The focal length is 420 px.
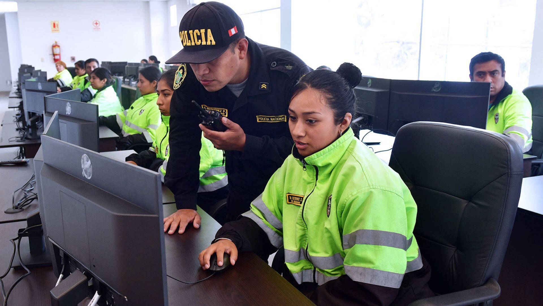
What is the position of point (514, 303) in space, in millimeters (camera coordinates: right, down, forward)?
(987, 611, 1726)

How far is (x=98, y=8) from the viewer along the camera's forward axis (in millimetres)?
12742

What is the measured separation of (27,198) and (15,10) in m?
15.1

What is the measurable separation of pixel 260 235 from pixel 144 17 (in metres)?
13.4

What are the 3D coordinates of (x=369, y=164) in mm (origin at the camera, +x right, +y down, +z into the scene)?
(254, 30, 1104)

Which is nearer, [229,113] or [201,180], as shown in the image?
[229,113]

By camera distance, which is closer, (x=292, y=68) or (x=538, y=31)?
(x=292, y=68)

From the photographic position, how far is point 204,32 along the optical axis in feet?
4.20

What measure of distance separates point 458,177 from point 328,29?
5.81 metres

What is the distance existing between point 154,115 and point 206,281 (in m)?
2.79

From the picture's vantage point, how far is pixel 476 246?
1.14 meters

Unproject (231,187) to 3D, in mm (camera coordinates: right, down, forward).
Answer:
(-164, 142, 1738)

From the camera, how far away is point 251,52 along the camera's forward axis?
5.00 feet

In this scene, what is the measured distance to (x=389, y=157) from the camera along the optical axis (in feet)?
8.07

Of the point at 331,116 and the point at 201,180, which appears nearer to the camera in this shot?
the point at 331,116

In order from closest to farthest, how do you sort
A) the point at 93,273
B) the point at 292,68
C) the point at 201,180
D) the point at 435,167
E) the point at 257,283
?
the point at 93,273
the point at 257,283
the point at 435,167
the point at 292,68
the point at 201,180

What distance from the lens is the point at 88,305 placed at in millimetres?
764

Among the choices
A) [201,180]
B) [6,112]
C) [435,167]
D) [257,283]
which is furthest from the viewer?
[6,112]

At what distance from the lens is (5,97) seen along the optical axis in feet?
44.7

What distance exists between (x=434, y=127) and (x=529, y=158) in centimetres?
167

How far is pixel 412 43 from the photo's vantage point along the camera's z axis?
502 cm

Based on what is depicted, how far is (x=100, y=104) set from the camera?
184 inches

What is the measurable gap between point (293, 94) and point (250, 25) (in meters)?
8.29
